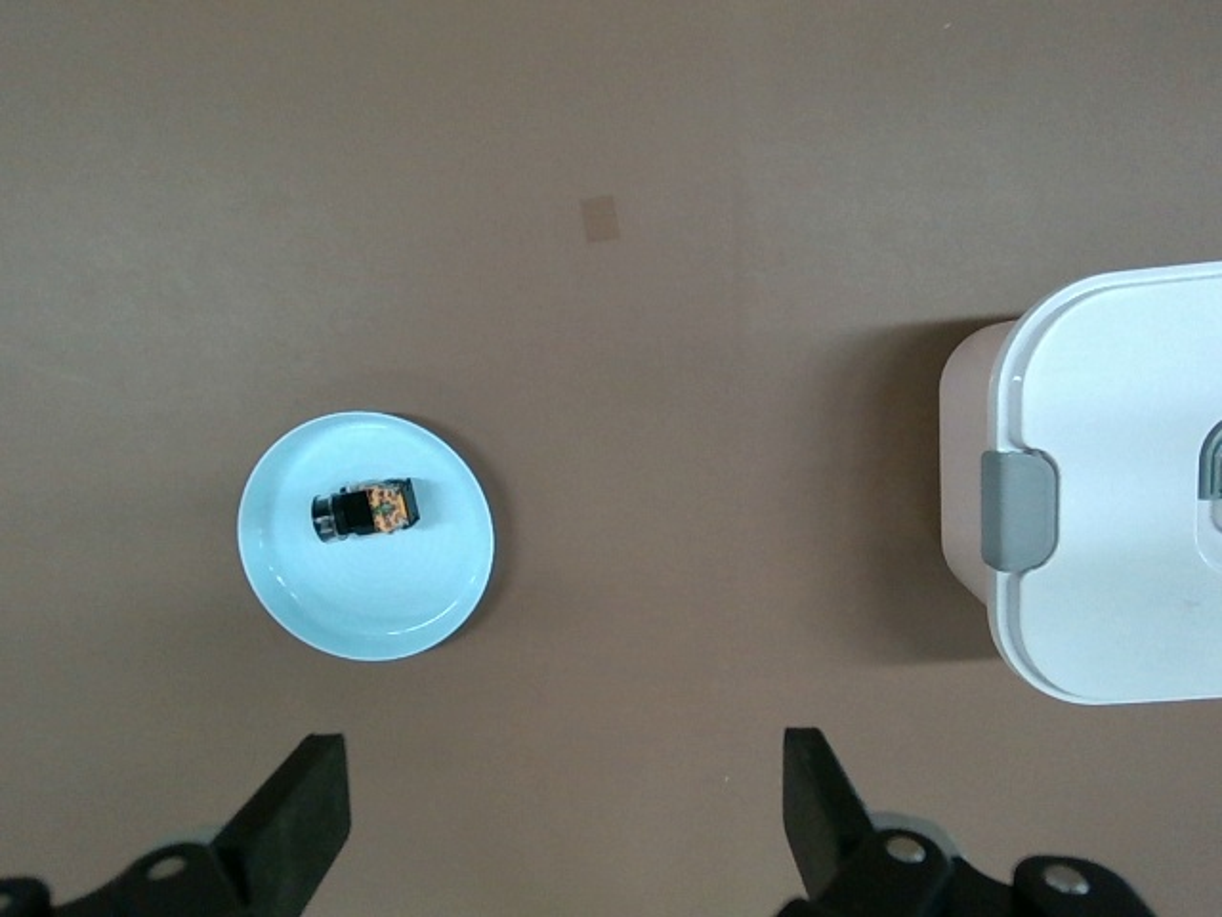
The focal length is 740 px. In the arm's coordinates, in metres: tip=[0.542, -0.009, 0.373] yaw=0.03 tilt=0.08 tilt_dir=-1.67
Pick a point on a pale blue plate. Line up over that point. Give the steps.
Pale blue plate: at (375, 597)
Spot straight below the gripper: (608, 462)
Offset right in the picture ~ -0.178 m
Offset up in the picture ~ -0.099 m
Picture right, in the arm's axes = (cos(yaw), sin(yaw)) = (cos(0.03), sin(0.03)) = (1.000, 0.030)
Picture up, in the arm's axes = (-sin(yaw), cos(yaw)) = (-0.030, 1.000)
Move = offset right * picture right + offset up * picture up = -0.178 * (1.000, 0.030) + (-0.099) * (-0.030, 1.000) = (-0.175, -0.104) m
Goal = tip + move = (0.542, -0.009) + (-0.175, -0.104) = (0.367, -0.113) m
Length of the move = sqrt((-0.175)**2 + (-0.104)**2) = 0.204 m
Lined up already (within 0.02 m)? 0.204 >= 0.02, so no
